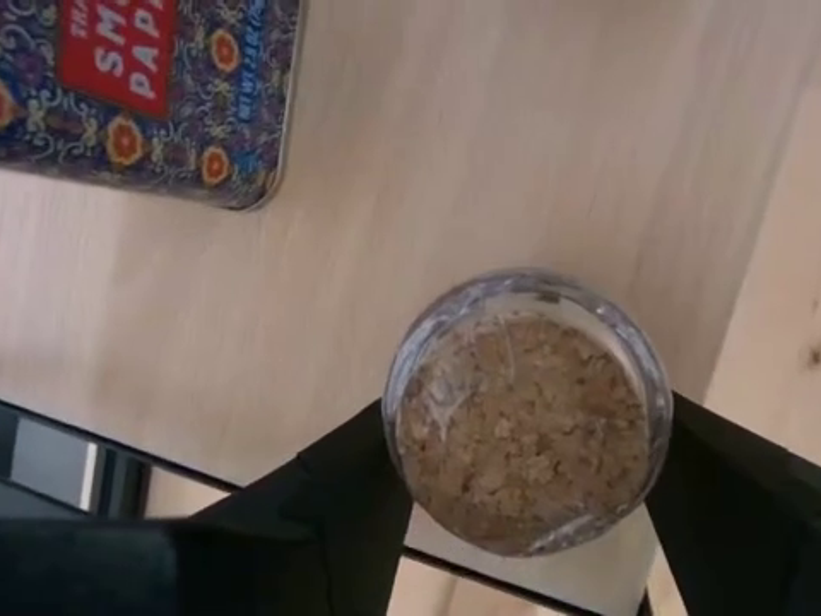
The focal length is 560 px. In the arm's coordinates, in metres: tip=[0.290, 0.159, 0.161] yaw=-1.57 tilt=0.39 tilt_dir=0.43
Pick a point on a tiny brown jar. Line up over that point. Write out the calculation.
Tiny brown jar: at (527, 409)
Spot straight below the gripper: (533, 410)
Gap right in the image ≈ 0.002 m
Gap up in the image ≈ 0.007 m
Image right, in the arm's axes = (cos(yaw), sin(yaw)) = (cos(-1.57), sin(-1.57)) = (0.001, -1.000)
Image up, in the arm's axes = (-sin(yaw), cos(yaw)) = (1.000, 0.001)
Move = gap right × image right + gap up × image up = 0.002 × (0.001, -1.000) + 0.007 × (1.000, 0.001) = (0.007, -0.002) m
Goal = tip + move = (0.290, 0.159) + (0.007, -0.002) = (0.297, 0.157) m
Length of the move = √(0.007² + (-0.002)²) = 0.007 m
Lined up before moving (within 0.02 m)? 0.007 < 0.02, so yes
